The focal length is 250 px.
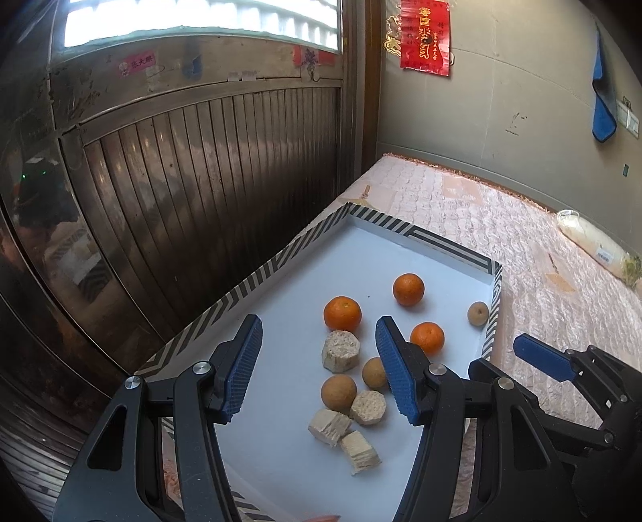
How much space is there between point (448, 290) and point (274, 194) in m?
0.34

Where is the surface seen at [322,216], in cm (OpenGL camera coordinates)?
(0.7, 7.1, -37.5)

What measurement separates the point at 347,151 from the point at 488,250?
0.52 meters

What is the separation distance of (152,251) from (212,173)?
13.1 centimetres

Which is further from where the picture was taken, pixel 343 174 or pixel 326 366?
pixel 343 174

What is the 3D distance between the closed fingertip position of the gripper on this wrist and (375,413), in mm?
86

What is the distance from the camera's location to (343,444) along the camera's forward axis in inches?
5.03

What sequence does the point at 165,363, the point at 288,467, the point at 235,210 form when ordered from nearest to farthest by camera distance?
the point at 288,467 < the point at 165,363 < the point at 235,210

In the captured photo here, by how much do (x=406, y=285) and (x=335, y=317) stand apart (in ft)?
0.25

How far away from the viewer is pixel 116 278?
20.0 cm

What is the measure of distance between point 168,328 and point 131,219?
6.31 inches

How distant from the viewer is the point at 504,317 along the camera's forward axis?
220 millimetres

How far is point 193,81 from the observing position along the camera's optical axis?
0.20 m

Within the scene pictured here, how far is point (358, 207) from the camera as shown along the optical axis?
323 mm

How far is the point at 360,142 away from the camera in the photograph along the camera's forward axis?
0.70m

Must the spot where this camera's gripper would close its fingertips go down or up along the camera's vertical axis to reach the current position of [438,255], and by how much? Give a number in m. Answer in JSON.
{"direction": "up", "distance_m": 0.043}

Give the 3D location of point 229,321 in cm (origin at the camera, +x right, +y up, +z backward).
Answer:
(-8.3, -5.6, -22.0)

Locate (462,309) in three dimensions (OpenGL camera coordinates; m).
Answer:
(0.158, -0.051, -0.233)

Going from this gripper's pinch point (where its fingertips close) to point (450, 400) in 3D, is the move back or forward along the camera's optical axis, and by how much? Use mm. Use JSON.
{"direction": "back", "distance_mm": 72}

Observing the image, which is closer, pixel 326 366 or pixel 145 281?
pixel 326 366

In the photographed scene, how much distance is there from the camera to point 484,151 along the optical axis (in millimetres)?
611

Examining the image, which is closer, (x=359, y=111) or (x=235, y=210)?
(x=235, y=210)

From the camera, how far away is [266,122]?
14.02 inches

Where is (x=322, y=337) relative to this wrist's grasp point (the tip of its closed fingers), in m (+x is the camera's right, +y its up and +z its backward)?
(0.004, -0.033, -0.085)

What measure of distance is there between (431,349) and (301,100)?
0.48 metres

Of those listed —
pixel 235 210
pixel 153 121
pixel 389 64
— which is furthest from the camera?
pixel 389 64

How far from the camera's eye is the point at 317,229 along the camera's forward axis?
291 millimetres
